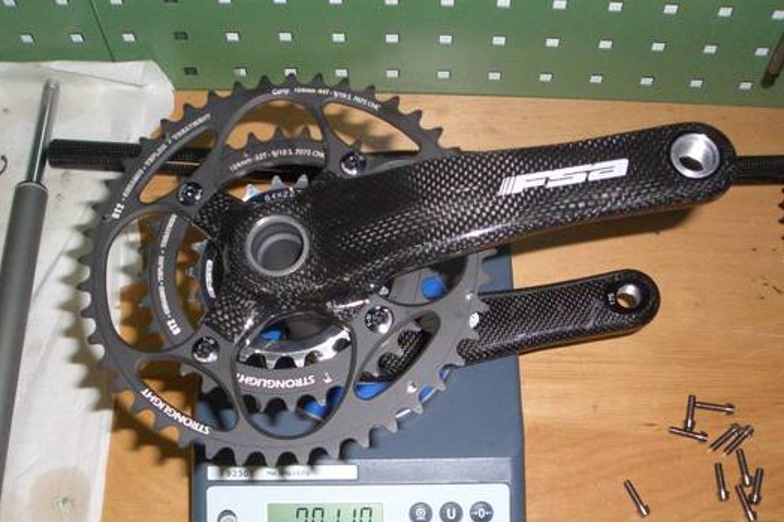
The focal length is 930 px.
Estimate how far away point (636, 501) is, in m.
0.571
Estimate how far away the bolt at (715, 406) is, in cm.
60.3
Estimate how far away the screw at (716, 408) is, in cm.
60.3
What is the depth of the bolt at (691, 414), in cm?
60.2
